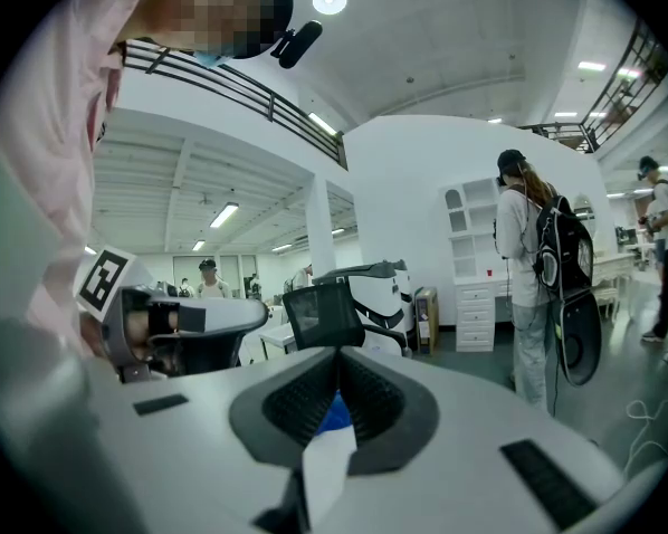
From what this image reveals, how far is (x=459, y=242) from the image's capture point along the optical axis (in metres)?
1.678

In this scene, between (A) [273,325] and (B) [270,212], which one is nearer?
(B) [270,212]

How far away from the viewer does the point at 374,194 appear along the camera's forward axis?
2446mm

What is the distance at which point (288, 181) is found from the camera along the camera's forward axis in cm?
247.6

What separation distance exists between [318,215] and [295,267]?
428.2 cm

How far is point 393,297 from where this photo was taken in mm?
1243

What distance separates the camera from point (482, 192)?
4.842ft

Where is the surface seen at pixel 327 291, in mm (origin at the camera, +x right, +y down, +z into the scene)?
(-42, 165, 1144)

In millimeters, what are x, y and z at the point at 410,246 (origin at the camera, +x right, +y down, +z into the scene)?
(1056, -284, 2183)

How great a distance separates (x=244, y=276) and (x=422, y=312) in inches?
213.56

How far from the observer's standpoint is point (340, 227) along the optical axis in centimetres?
481.1

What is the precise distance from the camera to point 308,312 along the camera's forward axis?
1.001 metres

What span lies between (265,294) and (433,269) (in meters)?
5.123

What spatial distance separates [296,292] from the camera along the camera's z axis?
1.029 m

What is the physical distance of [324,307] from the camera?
1070 mm

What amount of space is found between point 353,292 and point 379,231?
1530mm

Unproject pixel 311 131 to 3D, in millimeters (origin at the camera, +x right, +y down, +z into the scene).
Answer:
(-400, -2284, 2356)

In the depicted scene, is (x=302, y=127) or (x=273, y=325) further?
(x=273, y=325)

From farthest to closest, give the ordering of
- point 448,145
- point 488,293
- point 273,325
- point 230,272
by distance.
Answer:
point 230,272, point 273,325, point 448,145, point 488,293

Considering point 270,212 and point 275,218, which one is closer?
point 270,212

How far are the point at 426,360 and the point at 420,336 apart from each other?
24.9 centimetres

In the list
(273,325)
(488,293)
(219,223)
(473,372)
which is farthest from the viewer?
(273,325)

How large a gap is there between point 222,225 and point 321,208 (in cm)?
304.3
